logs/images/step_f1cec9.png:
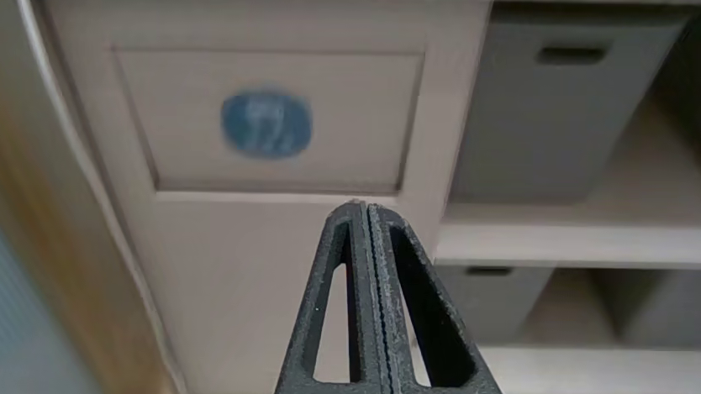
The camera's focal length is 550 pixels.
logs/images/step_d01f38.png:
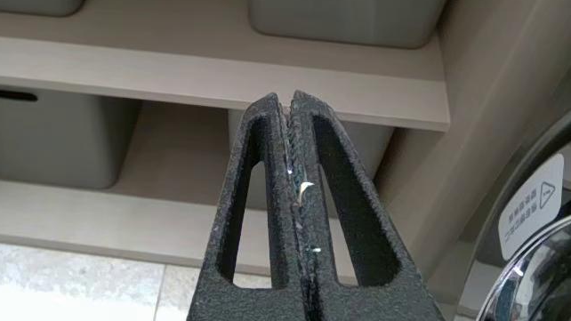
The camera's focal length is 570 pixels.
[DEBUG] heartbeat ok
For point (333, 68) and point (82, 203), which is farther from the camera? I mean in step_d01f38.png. point (82, 203)
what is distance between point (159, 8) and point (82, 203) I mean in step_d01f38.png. 437 millimetres
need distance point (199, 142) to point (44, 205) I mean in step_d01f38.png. 310 millimetres
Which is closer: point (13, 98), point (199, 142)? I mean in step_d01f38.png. point (13, 98)
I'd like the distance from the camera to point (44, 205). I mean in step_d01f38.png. 1008 millimetres
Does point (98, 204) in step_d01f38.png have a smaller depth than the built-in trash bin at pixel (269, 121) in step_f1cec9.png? no
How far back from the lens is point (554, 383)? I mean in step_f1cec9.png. 1084 millimetres
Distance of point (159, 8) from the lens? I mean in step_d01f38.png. 751 millimetres
